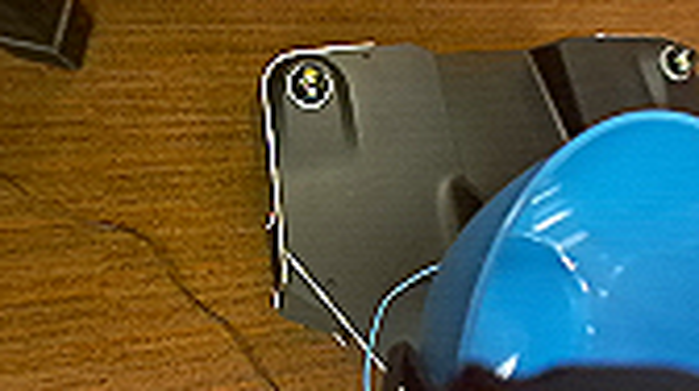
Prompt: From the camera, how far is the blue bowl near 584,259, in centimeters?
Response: 17.7cm

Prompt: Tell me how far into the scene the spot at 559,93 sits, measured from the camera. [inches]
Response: 21.9in

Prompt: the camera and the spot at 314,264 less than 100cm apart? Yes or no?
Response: yes

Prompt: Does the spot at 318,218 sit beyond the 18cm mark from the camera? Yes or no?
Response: yes

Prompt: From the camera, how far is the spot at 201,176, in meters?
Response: 0.552m

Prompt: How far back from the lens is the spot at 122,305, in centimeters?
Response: 62.6cm

